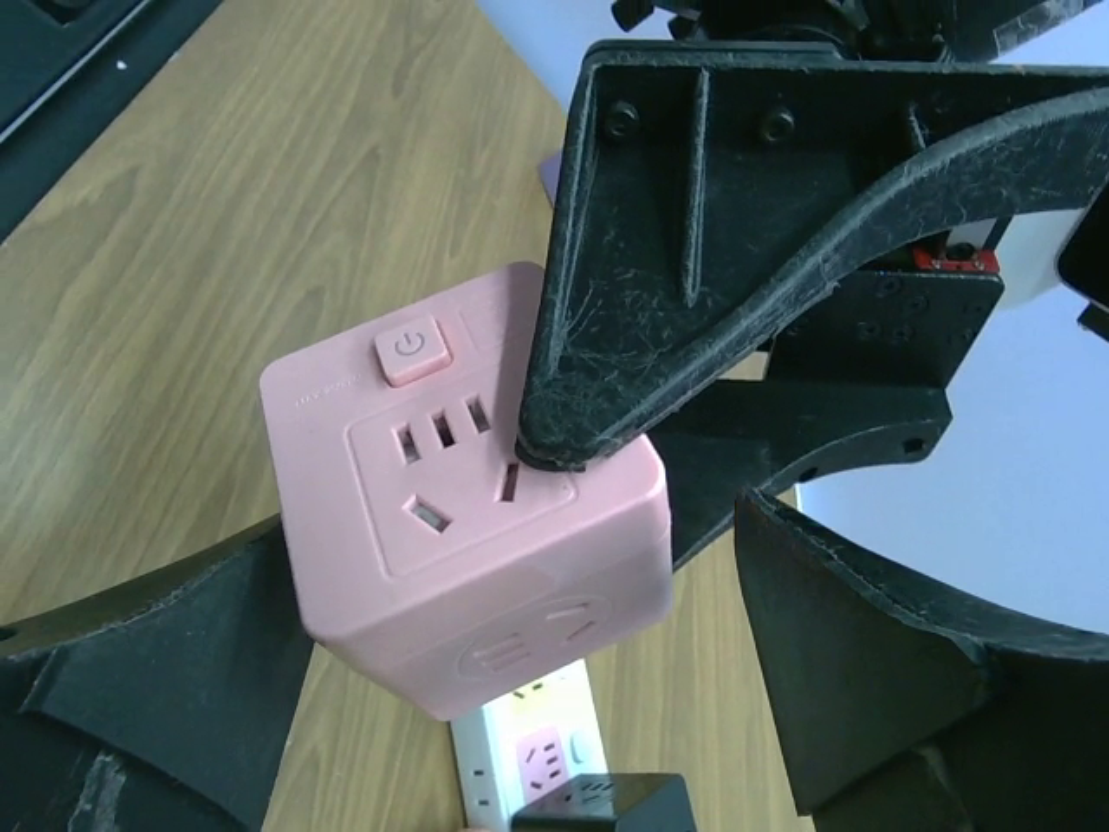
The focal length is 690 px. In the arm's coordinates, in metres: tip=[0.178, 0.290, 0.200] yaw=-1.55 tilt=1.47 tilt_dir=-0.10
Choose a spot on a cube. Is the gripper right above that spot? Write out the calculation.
Cube: at (470, 539)
Where the gripper would land: (160, 636)
Gap right in the image ≈ -0.037 m (measured in the arm's xy plane; from this camera angle, the point appears right of the landing spot)
Gap up in the image ≈ -0.023 m (measured in the arm's xy plane; from this camera angle, the point appears above the landing spot)
Image right, in the arm's axes = (cos(yaw), sin(yaw)) = (cos(-1.55), sin(-1.55)) = (0.021, -1.000)
Image up, in the arm's axes = (-sin(yaw), cos(yaw)) = (1.000, 0.021)
Move = gap right × image right + gap up × image up = -0.037 × (0.021, -1.000) + (-0.023) × (1.000, 0.021) = (-0.024, 0.037) m
Target = tip + move = (0.178, 0.290) + (-0.024, 0.037) = (0.154, 0.327) m
Length of the move = √((-0.024)² + 0.037²) = 0.044 m
Lined up (within 0.02 m)? 0.044 ≥ 0.02, so no
